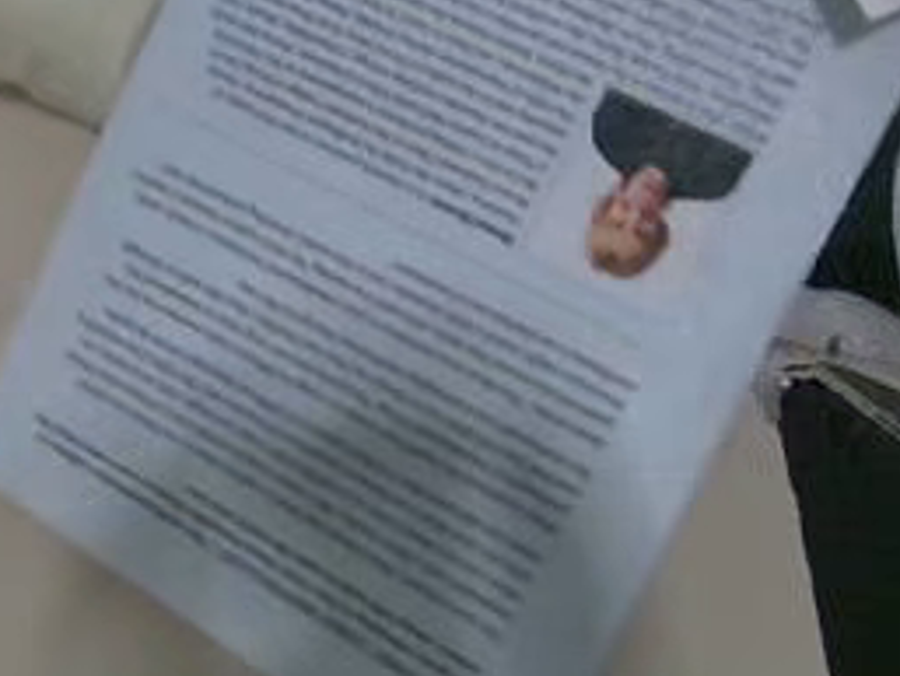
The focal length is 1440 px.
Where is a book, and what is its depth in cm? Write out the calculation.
Position in the image: (509, 99)
Endpoints: (139, 65), (748, 382)
Span in the image = sqrt((748 - 139)^2 + (382 - 65)^2) = 687 px
Actual span ≈ 14.2 cm
Depth = focal length * actual span / span in the image = 1440 * 14.2 / 687 = 29.8 cm
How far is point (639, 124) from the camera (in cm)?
28.1
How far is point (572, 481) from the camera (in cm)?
27.7
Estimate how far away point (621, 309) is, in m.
0.279
